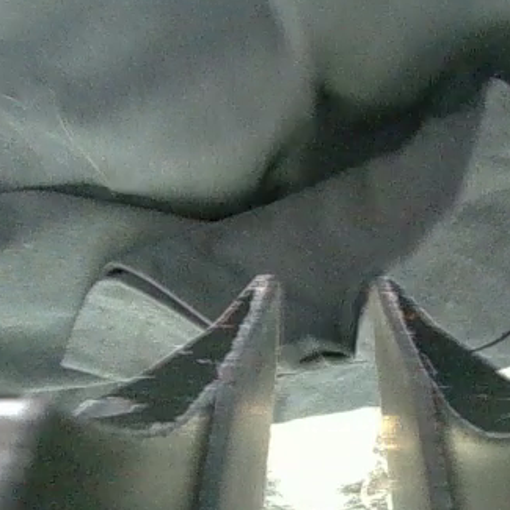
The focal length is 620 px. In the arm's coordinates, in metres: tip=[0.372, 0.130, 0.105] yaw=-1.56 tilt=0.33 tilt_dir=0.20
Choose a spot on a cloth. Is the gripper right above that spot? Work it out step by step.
Cloth: pixel (284, 87)
Where the gripper would land: (342, 132)
Gap right in the image ≈ -0.021 m
Gap up in the image ≈ 0.018 m
Image right, in the arm's axes = (cos(yaw), sin(yaw)) = (cos(-1.56), sin(-1.56)) = (0.011, -1.000)
Image up, in the arm's axes = (-sin(yaw), cos(yaw)) = (1.000, 0.011)
Move = gap right * image right + gap up * image up = -0.021 * (0.011, -1.000) + 0.018 * (1.000, 0.011) = (0.018, 0.021) m
Goal = tip + move = (0.372, 0.130) + (0.018, 0.021) = (0.390, 0.151) m
Distance to move = sqrt(0.018^2 + 0.021^2) = 0.028 m
Lined up (within 0.02 m)? 0.028 >= 0.02, so no
